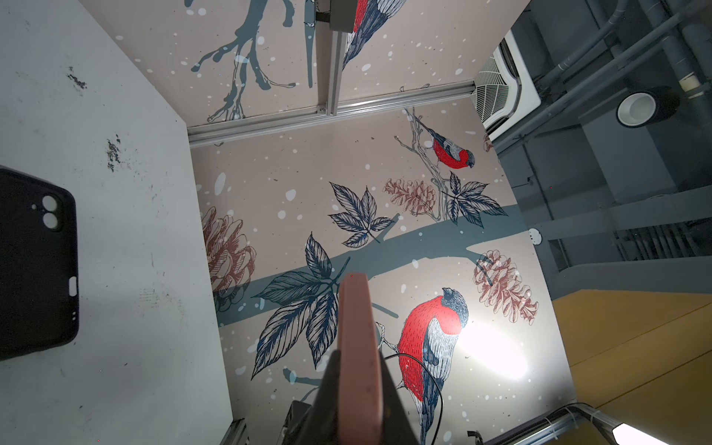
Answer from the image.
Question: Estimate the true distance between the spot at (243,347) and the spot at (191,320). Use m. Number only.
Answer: 0.216

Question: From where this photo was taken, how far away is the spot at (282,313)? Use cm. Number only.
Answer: 67.9

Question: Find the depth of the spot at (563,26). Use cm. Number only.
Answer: 181.6

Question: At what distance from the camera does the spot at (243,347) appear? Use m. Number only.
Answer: 0.656

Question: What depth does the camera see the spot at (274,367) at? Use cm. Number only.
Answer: 65.5

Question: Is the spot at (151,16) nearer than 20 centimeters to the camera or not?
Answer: no

